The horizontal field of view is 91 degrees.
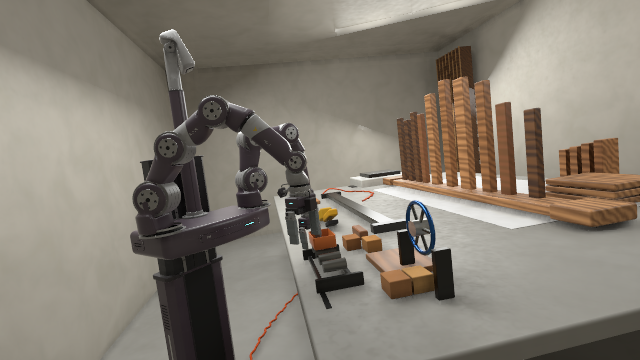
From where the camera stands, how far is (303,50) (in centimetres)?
481.6

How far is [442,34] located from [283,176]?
11.027ft

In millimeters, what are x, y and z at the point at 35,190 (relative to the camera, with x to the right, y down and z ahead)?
(-1675, 62, 1863)

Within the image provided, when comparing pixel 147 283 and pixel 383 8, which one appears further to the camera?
pixel 383 8

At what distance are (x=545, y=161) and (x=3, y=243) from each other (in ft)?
16.203

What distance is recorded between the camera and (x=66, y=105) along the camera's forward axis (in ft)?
7.479

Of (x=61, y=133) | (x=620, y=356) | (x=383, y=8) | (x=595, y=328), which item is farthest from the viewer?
(x=383, y=8)

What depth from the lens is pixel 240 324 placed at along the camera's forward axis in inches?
99.51

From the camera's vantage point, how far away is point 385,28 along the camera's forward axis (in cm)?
431.3

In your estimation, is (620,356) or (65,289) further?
(65,289)

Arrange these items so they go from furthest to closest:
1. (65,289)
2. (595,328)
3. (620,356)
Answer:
1. (65,289)
2. (620,356)
3. (595,328)

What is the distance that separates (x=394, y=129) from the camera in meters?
5.718

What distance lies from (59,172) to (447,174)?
2.899 metres

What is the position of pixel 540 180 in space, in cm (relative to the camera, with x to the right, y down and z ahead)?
(129.6, 0.3, 186.0)

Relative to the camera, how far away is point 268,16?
11.560ft

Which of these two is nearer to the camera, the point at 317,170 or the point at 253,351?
the point at 253,351

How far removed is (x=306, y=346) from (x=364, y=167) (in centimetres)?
388.2

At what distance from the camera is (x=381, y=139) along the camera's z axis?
18.659 ft

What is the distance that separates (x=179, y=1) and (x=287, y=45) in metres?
1.772

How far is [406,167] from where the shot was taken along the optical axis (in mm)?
3570

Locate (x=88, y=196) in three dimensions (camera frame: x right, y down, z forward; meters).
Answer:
(-1.757, 0.125, 2.403)

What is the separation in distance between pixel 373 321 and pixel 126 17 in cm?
368.4

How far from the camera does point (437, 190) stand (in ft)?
9.038
